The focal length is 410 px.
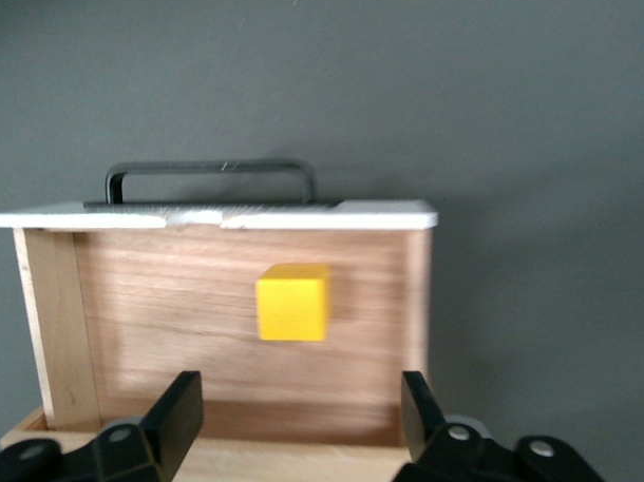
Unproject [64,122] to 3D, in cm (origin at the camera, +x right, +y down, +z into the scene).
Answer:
(-28.4, -13.1, 44.7)

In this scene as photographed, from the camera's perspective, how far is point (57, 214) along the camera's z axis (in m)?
0.28

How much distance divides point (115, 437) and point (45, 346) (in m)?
0.28

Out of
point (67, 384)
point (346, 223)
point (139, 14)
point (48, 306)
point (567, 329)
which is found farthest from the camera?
point (567, 329)

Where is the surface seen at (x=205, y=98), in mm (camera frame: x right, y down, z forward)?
(-121, -148, 424)

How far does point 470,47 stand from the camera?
1.261 ft

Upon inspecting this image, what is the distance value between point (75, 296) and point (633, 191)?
0.54 metres

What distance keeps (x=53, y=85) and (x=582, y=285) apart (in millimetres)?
605

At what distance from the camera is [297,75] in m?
0.41

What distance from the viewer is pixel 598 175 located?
0.40 meters

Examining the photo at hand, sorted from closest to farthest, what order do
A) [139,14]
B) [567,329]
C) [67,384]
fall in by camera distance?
[67,384], [139,14], [567,329]

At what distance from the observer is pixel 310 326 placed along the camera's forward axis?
0.29 meters

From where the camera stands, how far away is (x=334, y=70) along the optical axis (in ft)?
1.32

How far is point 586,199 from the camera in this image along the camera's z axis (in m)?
0.41

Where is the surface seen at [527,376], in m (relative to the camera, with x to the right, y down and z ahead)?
(0.235, 0.154, 0.463)

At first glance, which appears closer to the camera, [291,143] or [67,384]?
[67,384]

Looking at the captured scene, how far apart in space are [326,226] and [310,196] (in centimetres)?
5.2

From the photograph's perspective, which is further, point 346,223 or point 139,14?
point 139,14

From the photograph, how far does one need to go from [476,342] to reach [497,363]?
0.04 meters

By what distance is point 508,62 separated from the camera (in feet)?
1.26

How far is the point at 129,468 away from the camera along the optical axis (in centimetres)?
9.1

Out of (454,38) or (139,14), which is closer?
(454,38)

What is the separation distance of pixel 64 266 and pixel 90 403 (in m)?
0.14
